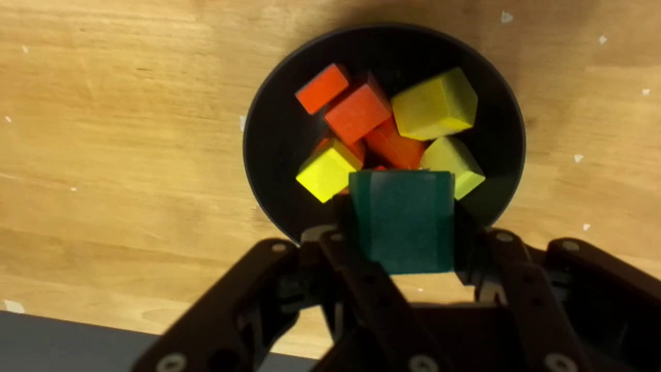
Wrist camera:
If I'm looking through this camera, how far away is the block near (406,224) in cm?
14.1cm.
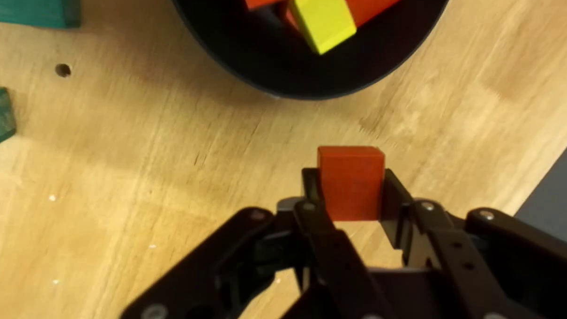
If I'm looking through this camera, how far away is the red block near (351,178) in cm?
14.7cm.
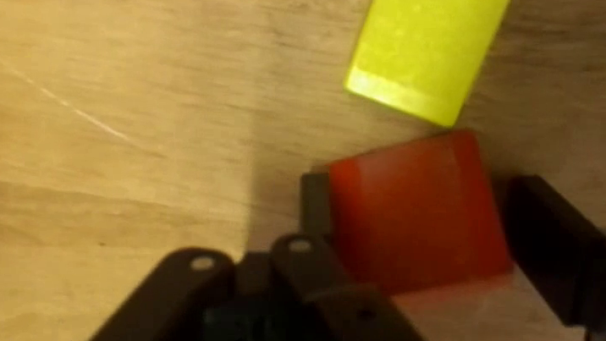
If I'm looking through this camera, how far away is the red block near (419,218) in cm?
15.1cm.
